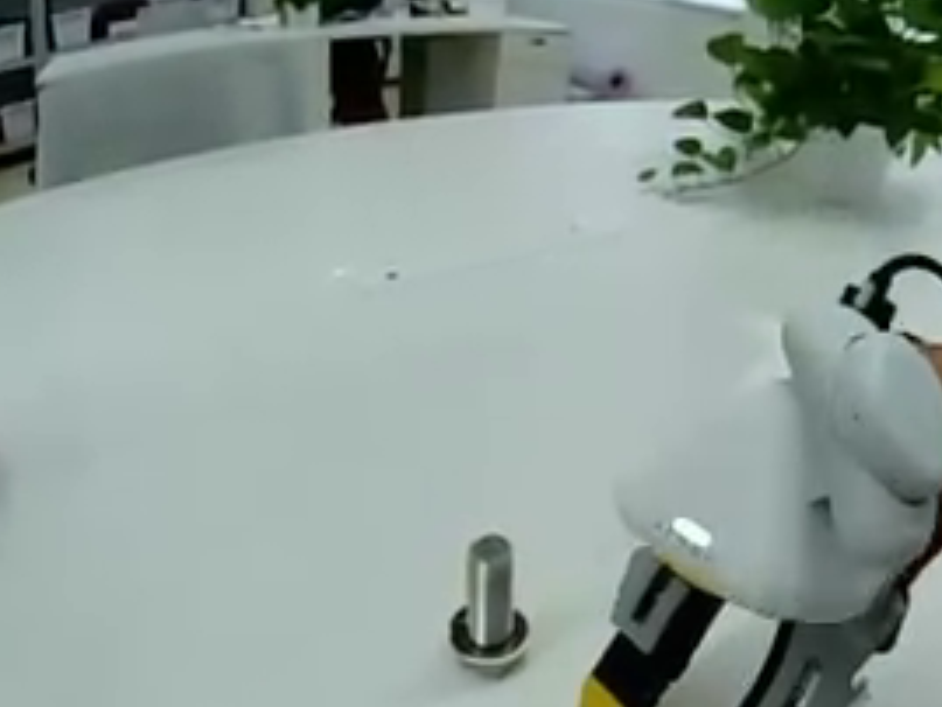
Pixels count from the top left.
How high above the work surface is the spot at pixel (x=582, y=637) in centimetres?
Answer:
0.0 cm
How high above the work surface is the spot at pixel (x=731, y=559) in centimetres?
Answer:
15.7 cm
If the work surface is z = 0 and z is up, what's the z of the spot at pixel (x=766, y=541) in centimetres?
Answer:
16.3 cm
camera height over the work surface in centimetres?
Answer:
27.2 cm
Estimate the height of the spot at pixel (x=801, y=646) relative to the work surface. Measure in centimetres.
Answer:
10.0 cm
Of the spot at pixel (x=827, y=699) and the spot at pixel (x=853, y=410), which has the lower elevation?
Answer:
the spot at pixel (x=827, y=699)
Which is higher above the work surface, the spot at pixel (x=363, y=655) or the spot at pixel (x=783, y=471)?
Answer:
the spot at pixel (x=783, y=471)
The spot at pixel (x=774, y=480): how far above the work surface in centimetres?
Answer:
17.4 cm
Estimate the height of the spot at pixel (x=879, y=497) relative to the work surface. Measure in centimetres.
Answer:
18.1 cm
